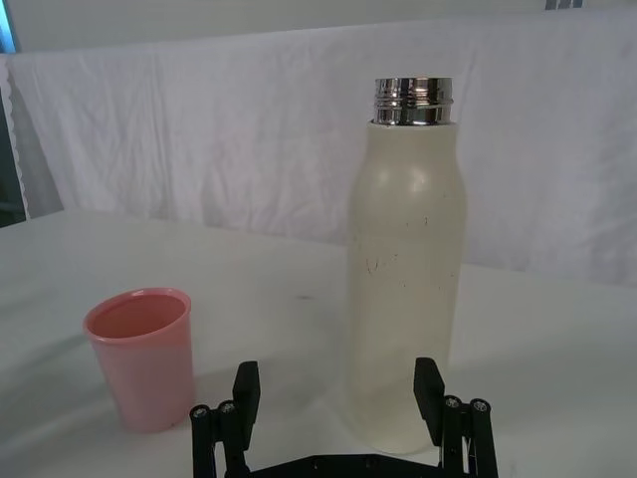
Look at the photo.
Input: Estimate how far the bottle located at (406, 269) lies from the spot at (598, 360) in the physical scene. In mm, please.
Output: ~247 millimetres
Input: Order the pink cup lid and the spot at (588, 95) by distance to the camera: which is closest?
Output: no pink cup lid in view
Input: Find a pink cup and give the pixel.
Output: (146, 355)
